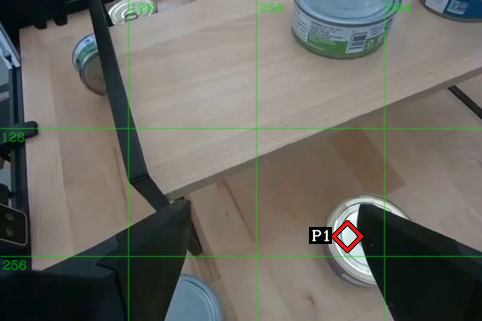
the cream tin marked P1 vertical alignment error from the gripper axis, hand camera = down 106 millimetres
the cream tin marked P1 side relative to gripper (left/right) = right
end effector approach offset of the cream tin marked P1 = 136 millimetres
